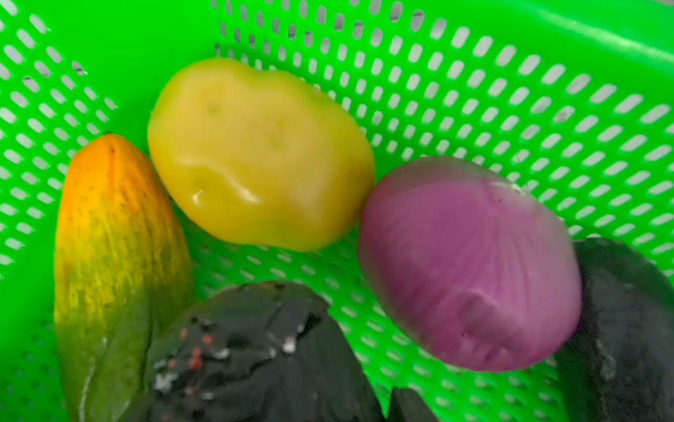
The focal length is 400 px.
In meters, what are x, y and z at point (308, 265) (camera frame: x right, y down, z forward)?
(-0.015, 0.023, 0.190)

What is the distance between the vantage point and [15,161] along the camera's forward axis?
0.146 m

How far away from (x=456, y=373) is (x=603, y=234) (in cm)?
8.1

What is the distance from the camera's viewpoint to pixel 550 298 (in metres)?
0.138

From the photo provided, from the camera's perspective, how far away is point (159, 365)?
0.070 meters

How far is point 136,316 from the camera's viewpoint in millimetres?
129

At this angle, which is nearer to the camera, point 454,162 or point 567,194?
point 454,162

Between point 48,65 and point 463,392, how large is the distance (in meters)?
0.212

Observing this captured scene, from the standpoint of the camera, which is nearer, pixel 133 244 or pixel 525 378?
pixel 133 244

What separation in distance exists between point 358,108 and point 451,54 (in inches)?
1.83

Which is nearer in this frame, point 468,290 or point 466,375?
point 468,290

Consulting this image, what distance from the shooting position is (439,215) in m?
0.141

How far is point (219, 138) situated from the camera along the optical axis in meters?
0.143

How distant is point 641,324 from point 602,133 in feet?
0.205

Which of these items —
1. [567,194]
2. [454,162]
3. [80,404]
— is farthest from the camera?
[567,194]

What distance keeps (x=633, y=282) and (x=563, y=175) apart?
0.041 meters

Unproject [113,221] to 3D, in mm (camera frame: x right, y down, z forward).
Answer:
(-80, 3, 134)

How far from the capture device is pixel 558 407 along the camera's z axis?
18.8 cm

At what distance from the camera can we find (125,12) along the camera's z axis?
0.520ft

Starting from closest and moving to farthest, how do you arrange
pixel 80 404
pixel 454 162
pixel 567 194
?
pixel 80 404, pixel 454 162, pixel 567 194

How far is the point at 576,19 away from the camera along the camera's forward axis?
128 millimetres

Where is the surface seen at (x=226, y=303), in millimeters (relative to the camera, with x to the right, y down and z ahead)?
(-22, 17, 78)

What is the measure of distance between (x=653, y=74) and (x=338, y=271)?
0.126m
